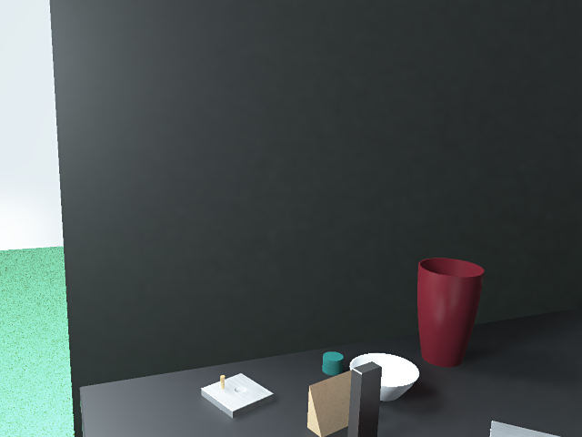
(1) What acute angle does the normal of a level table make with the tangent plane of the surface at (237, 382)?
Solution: about 88 deg
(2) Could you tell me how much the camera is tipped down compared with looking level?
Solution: about 12 deg
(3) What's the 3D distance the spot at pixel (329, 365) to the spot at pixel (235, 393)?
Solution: about 13.8cm
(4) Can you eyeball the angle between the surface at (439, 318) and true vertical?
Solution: about 6 deg
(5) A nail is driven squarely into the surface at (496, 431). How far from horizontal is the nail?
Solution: about 90 deg
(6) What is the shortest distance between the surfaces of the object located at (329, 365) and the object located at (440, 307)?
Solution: about 12.1cm
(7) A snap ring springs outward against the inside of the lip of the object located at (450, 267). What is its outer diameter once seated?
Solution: about 8.4cm
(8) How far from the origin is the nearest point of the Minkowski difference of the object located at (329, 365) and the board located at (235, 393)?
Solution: about 9.7cm
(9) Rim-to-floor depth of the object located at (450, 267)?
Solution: about 13.4cm
